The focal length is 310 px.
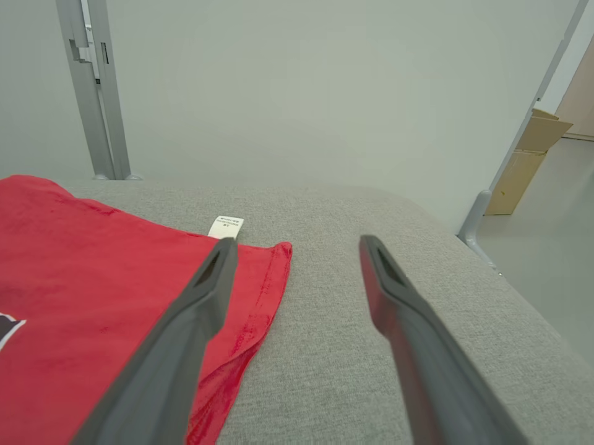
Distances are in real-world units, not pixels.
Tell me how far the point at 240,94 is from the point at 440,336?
25.10 inches

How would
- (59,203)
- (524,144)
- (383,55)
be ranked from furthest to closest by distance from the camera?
(524,144), (383,55), (59,203)

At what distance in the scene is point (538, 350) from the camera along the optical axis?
0.25 m

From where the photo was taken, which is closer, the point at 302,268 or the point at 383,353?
the point at 383,353

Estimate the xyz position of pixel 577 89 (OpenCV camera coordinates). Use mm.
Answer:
(2466, -1172, 2651)

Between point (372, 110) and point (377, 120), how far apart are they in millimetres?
25

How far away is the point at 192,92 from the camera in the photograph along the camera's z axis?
59.9 cm

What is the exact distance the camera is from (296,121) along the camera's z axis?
67.2 centimetres

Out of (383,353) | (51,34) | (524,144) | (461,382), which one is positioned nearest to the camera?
(461,382)

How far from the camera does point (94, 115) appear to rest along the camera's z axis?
0.58m

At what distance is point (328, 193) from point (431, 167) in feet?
1.63

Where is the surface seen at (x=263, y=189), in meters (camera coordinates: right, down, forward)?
(-0.046, -0.045, 0.414)

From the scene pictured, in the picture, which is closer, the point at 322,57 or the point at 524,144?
the point at 322,57

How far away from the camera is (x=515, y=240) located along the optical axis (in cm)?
132.4

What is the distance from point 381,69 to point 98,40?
550mm

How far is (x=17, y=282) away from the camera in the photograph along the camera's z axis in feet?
0.66

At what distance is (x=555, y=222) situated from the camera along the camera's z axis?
1502 millimetres

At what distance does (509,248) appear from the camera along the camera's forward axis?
1.27 meters

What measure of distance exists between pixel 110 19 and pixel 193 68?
0.16 meters

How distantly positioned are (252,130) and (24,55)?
1.411 ft

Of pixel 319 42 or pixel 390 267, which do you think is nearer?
pixel 390 267

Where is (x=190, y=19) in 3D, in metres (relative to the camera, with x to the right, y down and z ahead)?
(-0.190, -0.365, 0.532)

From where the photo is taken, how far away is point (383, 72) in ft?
2.14
